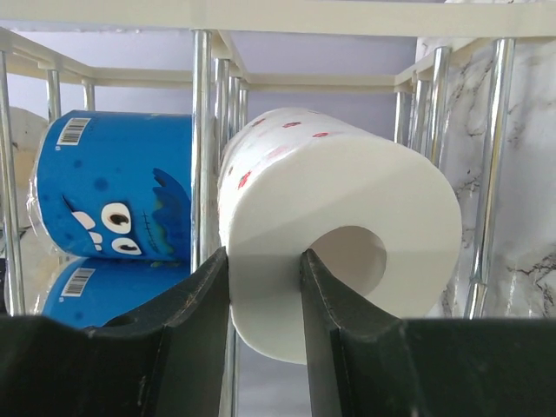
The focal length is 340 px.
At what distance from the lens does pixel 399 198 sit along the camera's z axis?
13.0 cm

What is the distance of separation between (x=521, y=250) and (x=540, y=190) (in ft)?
0.12

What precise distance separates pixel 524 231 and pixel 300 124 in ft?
0.48

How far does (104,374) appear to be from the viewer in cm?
4.8

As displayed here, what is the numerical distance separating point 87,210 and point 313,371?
0.581ft

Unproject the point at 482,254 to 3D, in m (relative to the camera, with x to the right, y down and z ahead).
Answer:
(0.126, 0.026, 0.210)

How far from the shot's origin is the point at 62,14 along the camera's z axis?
17.2 cm

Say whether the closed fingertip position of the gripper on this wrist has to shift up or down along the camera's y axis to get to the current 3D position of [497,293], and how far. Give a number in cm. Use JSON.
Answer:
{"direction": "down", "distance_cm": 3.3}

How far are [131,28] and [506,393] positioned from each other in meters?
0.21

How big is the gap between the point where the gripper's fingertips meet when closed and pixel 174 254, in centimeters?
10.6

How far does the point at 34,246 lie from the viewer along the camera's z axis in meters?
0.27

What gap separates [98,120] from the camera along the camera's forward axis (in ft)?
0.74

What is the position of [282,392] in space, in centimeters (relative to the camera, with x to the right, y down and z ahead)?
(0.3, 24.7, 46.5)

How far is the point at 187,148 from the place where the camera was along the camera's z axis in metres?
0.21

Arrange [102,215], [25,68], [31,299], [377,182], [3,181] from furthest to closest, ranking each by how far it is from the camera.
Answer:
[25,68] → [31,299] → [3,181] → [102,215] → [377,182]

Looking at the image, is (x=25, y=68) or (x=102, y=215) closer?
(x=102, y=215)

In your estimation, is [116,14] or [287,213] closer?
[287,213]

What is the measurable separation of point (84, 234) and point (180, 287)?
0.516ft

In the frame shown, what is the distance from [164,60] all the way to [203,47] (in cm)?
29.5

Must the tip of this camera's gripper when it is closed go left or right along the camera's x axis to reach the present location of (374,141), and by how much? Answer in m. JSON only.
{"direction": "right", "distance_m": 0.040}

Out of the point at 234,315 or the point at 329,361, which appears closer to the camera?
the point at 329,361

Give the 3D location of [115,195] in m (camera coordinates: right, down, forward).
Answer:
(-0.102, -0.010, 0.210)

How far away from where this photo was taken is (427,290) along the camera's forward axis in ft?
0.50

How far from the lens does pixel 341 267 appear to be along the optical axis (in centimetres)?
15.1

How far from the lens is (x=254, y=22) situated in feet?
0.57

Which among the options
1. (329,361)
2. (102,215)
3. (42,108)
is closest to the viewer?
(329,361)

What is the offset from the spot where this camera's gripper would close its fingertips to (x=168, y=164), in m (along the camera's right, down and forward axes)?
(-0.063, -0.048, 0.060)
